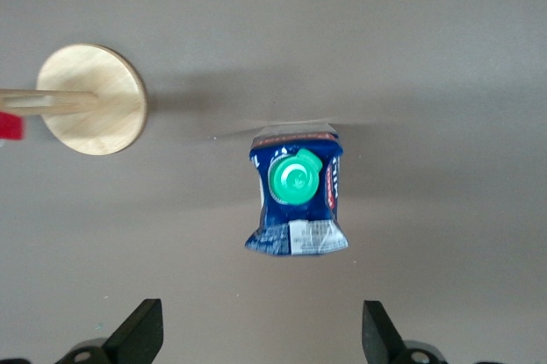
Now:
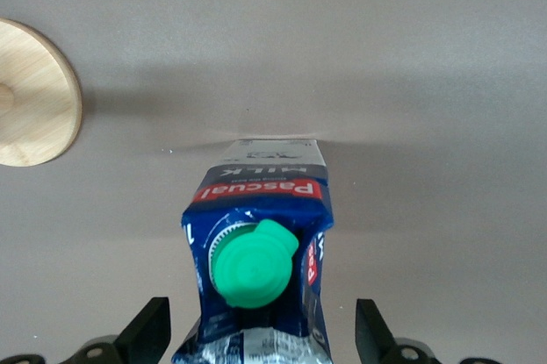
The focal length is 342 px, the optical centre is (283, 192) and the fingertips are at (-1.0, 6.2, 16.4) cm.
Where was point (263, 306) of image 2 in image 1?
[303, 203]
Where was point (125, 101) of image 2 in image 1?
[180, 100]
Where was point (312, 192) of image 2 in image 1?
[328, 137]
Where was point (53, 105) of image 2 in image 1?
[126, 106]
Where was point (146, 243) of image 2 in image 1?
[196, 213]
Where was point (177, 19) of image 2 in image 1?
[219, 36]
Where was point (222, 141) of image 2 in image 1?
[255, 128]
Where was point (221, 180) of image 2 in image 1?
[268, 137]
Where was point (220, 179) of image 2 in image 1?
[268, 137]
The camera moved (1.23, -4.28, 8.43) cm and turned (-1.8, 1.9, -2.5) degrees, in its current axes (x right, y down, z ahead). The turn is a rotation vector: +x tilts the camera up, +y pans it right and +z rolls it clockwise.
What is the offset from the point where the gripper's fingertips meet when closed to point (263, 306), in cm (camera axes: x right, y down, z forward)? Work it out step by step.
Match in image 1: (303, 203)
Lens distortion: small
Without the rotation = (303, 203) rotated by (1.8, -1.9, 2.5) degrees = (291, 193)
Disparity in y = 193 - 306 = -113 px
Pixels from centre = 193 - 192 = 1 px
Depth = (focal length * move down - pixels from centre * move ahead) / disparity = (342 * (-4.28) - 1 * 8.43) / (-113) = (-1463.76 - 8.43) / (-113) = -1472.19 / (-113) = 13.0 cm
Right of the camera = (x - centre x) * depth / focal length = (263 - 283) * 13.0 / 342 = -0.8 cm
Down from the camera = (y - centre y) * depth / focal length = (306 - 192) * 13.0 / 342 = 4.3 cm
From the fingertips = (right, down, depth) - fingertips = (-0.8, 4.3, 13.0) - (-1.0, 6.2, 16.4) = (0.2, -1.9, -3.4) cm
Is that point where the fingertips would close? no
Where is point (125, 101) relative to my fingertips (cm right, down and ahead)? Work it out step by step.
Match in image 1: (180, 100)
Lens distortion: small
Without the rotation = (180, 100) rotated by (1.8, -1.9, 2.5) degrees = (171, 83)
Disparity in x = 171 - 125 = 46 px
Pixels from centre = 171 - 283 = -112 px
Depth = (focal length * move right - pixels from centre * move ahead) / disparity = (342 * 1.23 - (-112) * 8.43) / 46 = (420.66 - (-944.16)) / 46 = 1364.82 / 46 = 29.7 cm
Right of the camera: about -13.8 cm
Down from the camera: about -8.0 cm
From the fingertips = (right, down, depth) - fingertips = (-13.8, -8.0, 29.7) - (-1.0, 6.2, 16.4) = (-12.8, -14.2, 13.3) cm
Is that point where the fingertips would close? no
